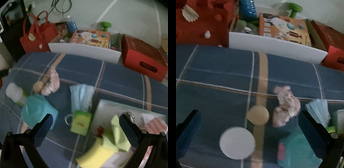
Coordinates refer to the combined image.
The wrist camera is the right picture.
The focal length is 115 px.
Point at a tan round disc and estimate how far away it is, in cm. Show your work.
Location: (258, 115)
Opposite edges: (251, 107), (266, 123)
Size in the image = √((266 - 251)² + (123 - 107)²) = 22 px
Physical size ≈ 5.1 cm
Distance = focal length · physical size / size in the image = 115 · 5.1 / 22 = 26.7 cm
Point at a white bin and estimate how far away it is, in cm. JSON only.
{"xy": [274, 45], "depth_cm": 39.6}
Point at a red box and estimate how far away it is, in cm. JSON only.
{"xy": [339, 47], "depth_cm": 44.6}
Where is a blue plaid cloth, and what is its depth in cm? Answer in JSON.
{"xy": [216, 80], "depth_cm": 30.0}
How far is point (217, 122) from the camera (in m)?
0.24
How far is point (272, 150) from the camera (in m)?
0.23
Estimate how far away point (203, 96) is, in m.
0.27
